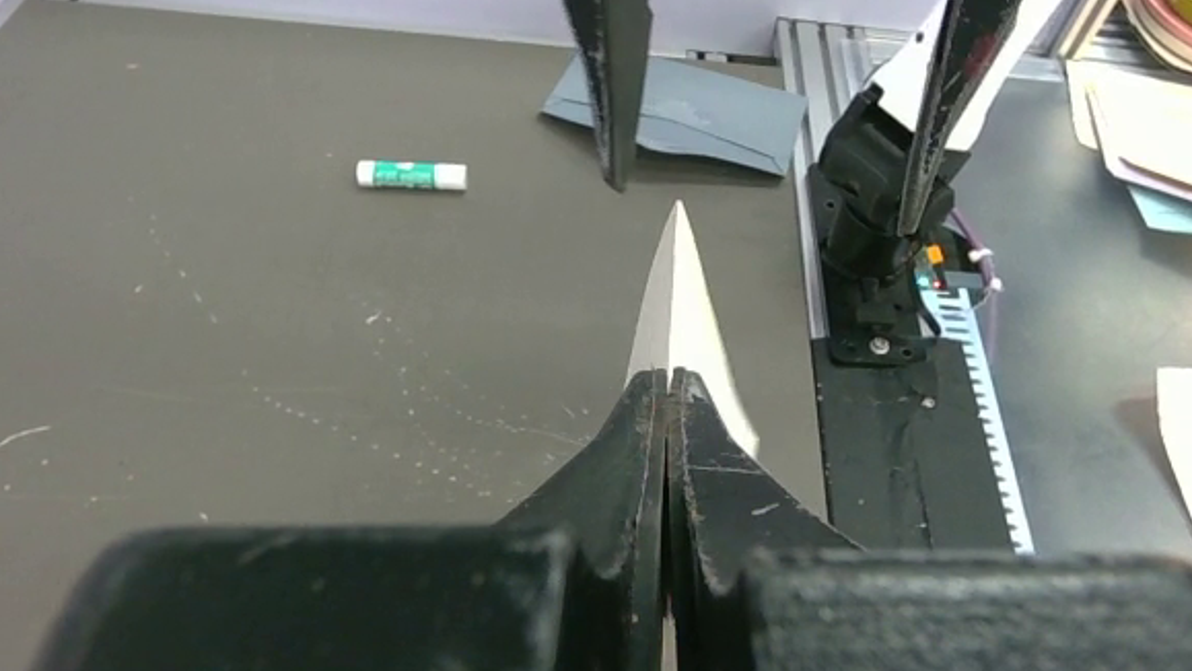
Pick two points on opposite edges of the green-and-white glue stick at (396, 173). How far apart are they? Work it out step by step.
Physical size ≈ 8.3 cm
Edge pixels: (356, 172), (465, 177)
Apparent size = √((465 - 356)² + (177 - 172)²) = 109 px
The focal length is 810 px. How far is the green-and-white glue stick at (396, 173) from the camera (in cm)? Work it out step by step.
Depth = focal length · physical size / apparent size = 810 · 8.3 / 109 = 61.7 cm
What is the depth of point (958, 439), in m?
0.542
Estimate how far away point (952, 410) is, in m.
0.555
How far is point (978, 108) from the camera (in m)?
0.490
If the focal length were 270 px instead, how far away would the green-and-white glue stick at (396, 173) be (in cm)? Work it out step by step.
Depth = focal length · physical size / apparent size = 270 · 8.3 / 109 = 20.6 cm
